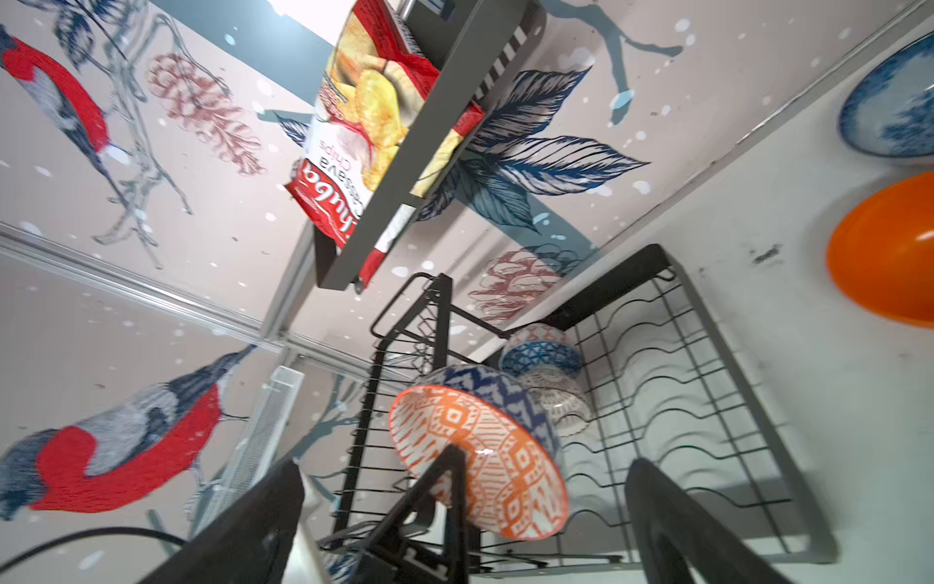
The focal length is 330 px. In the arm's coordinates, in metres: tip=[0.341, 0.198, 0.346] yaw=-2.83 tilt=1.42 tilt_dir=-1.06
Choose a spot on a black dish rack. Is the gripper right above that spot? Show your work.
Black dish rack: at (679, 412)
Where the gripper would land: below the picture
Gap right in the picture ≈ -0.038 m
Gap up in the picture ≈ 0.145 m
Picture right, in the arm's axes = (cos(yaw), sin(yaw)) = (cos(-2.83), sin(-2.83)) = (-0.952, -0.307)
Picture up, in the arm's axes = (-sin(yaw), cos(yaw)) = (0.307, -0.952)
Move = gap right · picture right + gap up · picture up = -0.038 · (-0.952, -0.307) + 0.145 · (0.307, -0.952) = (0.081, -0.126) m
Target = tip + move = (0.341, 0.198) + (0.081, -0.126) = (0.422, 0.072) m
Length of the move = √(0.081² + (-0.126)²) = 0.150 m
Lined up (within 0.02 m)? 0.150 ≥ 0.02, so no
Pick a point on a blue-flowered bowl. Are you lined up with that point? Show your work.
Blue-flowered bowl: at (462, 380)
Where the gripper would land: below the picture
Gap right in the picture ≈ -0.063 m
Gap up in the picture ≈ 0.083 m
Picture right, in the arm's axes = (cos(yaw), sin(yaw)) = (cos(-2.83), sin(-2.83)) = (-0.952, -0.307)
Picture up, in the arm's axes = (-sin(yaw), cos(yaw)) = (0.307, -0.952)
Move = gap right · picture right + gap up · picture up = -0.063 · (-0.952, -0.307) + 0.083 · (0.307, -0.952) = (0.085, -0.060) m
Target = tip + move = (0.341, 0.198) + (0.085, -0.060) = (0.426, 0.138) m
Length of the move = √(0.085² + (-0.060)²) = 0.104 m
Lined up (within 0.02 m)? 0.104 ≥ 0.02, so no
